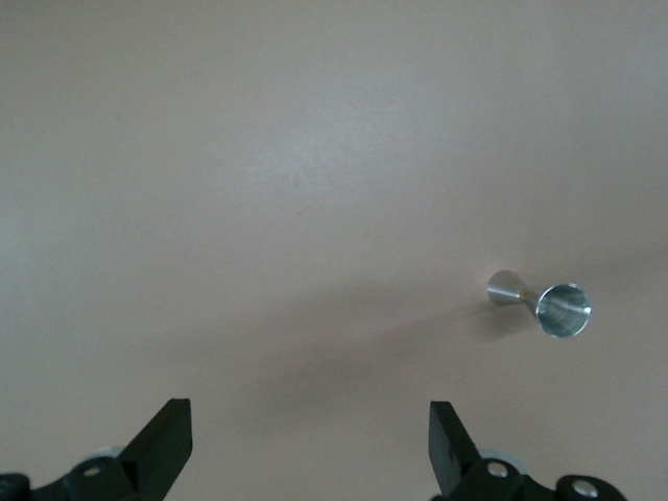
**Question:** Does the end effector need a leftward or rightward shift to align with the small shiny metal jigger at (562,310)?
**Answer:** right

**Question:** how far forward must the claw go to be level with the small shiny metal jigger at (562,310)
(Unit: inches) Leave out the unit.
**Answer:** 7.7

